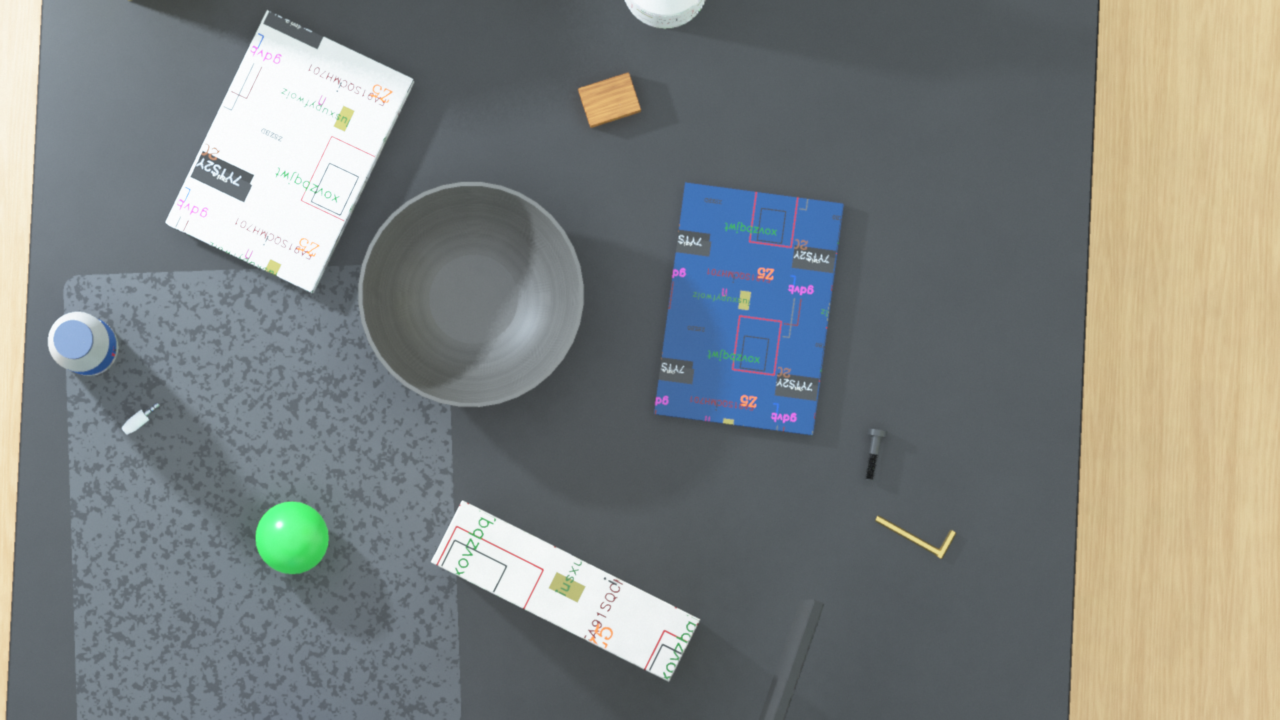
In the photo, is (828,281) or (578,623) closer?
(578,623)

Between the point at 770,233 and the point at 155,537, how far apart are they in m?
0.54

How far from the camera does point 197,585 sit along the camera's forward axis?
4596mm

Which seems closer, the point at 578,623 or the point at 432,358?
the point at 578,623

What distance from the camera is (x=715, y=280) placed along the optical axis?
15.075 feet

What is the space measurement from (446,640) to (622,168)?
0.40m

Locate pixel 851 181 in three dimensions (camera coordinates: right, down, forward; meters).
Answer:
(0.167, -0.141, 4.609)

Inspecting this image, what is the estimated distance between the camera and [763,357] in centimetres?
459.2

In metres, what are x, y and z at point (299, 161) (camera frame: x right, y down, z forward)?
(-0.268, -0.156, 4.584)

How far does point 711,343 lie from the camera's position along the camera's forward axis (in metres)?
4.59

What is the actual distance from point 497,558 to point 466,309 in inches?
14.24

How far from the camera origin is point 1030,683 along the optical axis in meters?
4.59

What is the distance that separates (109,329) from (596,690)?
0.48 m

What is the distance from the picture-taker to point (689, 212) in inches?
180.99

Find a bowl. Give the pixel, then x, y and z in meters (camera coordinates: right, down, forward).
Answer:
(470,294), at (-0.134, -0.052, 4.601)

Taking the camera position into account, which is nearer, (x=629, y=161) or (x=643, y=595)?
(x=643, y=595)

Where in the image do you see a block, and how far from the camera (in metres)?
(609, 100), 4.593 metres

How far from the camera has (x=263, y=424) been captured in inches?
181.15

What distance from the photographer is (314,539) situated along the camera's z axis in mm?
4548
